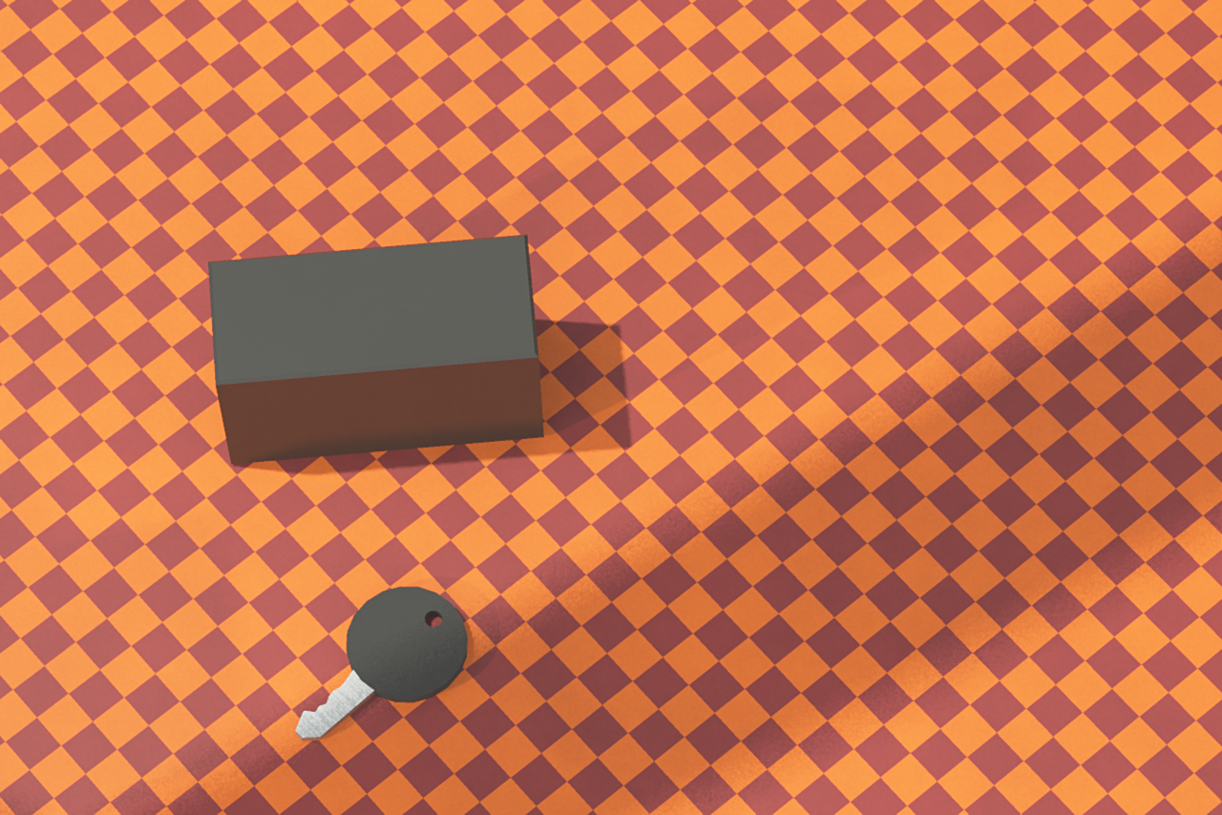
### Tell me the distance between the camera and the key at (393, 656). I need it in m.
1.104

### How much distance separates the camera from the surface at (260, 261), in m?
1.103

### Please compute the straight-line distance between the box at (376, 348) and the key at (393, 656). I need it in m.
0.069

### Compute the depth of the box at (376, 348) in camera coordinates. I need it in m.
1.093

### How far off is the surface at (151, 795) from whoever took this picture, in m?
1.093

